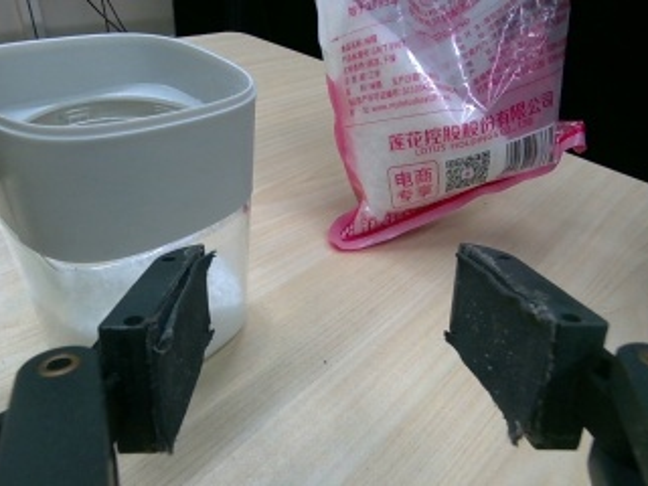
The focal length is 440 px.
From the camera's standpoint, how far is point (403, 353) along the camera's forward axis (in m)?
0.192

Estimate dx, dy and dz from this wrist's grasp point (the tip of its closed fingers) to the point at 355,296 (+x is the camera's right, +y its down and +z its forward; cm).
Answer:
(1.2, 1.9, 10.2)

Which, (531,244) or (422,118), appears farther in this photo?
(531,244)

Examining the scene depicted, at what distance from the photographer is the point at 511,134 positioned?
8.90 inches

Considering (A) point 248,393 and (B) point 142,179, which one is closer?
(B) point 142,179

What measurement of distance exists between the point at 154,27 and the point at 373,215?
165.9 cm

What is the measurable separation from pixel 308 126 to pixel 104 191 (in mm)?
283

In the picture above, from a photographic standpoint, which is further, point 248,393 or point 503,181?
point 503,181

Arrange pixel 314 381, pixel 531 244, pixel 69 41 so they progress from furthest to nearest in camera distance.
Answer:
pixel 531 244, pixel 314 381, pixel 69 41

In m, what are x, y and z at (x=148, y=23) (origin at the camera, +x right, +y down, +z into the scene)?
(-0.632, -0.791, 1.539)

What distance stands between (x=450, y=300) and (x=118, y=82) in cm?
17.6

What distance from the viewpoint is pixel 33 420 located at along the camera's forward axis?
2.09 inches

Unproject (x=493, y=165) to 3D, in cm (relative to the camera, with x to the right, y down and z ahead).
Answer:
(8.5, -4.0, 22.8)

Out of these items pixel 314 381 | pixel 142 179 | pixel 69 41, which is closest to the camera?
pixel 142 179

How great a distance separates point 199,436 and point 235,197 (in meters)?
0.084

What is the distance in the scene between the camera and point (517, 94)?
0.223 m

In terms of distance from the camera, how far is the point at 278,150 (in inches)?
12.88

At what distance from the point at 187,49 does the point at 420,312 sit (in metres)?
0.151

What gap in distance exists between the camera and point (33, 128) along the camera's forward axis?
92 millimetres

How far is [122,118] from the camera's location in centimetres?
14.6

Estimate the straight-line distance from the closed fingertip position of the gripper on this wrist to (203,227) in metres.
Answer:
0.042

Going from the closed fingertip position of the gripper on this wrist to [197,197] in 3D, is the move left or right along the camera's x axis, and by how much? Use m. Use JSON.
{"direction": "left", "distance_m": 0.038}

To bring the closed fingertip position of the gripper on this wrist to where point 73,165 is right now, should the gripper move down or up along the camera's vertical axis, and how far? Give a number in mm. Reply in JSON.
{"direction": "up", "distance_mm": 25}

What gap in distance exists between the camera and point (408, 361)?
190 mm

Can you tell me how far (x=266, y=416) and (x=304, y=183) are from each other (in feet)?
0.559

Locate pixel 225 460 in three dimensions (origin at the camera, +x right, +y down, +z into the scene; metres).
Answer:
(-0.033, 0.073, 0.145)

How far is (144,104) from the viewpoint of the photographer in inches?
5.99
